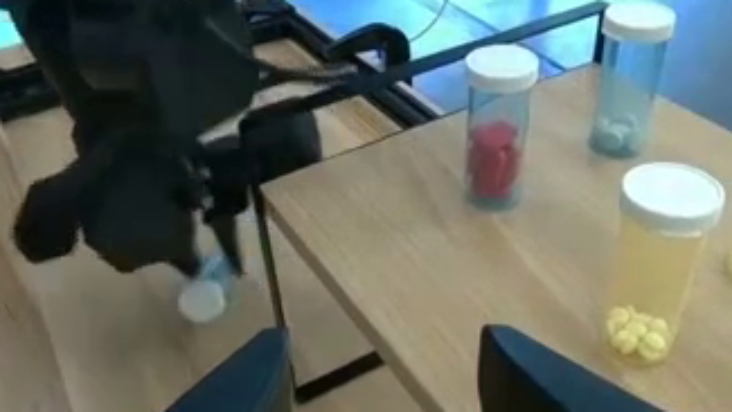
(1) To get to the white-capped blue bottle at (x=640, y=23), does the cap at (x=670, y=199) need to travel up or down in the frame?
Solution: Up
(2) Would the white-capped blue bottle be too wide to fit between fingers spread 1 centimeter apart?
Solution: Yep
